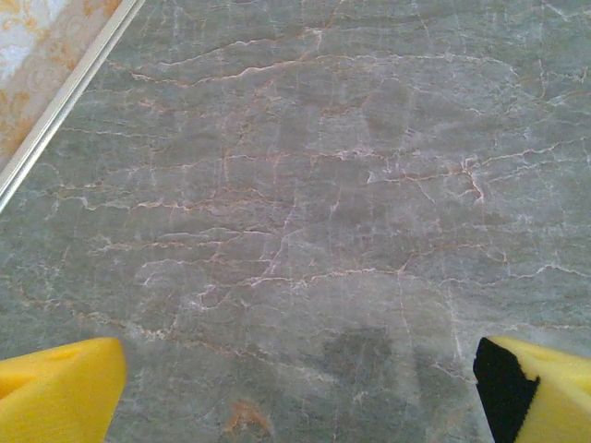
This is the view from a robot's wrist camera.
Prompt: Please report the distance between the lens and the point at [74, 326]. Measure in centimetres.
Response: It's roughly 16.9 centimetres from the lens.

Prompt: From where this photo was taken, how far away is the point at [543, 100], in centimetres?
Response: It's roughly 16.8 centimetres from the lens.

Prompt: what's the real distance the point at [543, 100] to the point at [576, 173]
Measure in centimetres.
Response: approx 3.9 centimetres

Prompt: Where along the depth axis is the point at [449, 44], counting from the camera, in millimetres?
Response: 187 millimetres, roughly.

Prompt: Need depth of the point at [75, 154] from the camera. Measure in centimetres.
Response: The depth is 20.5 centimetres.

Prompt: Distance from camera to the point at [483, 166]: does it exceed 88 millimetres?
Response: Yes.

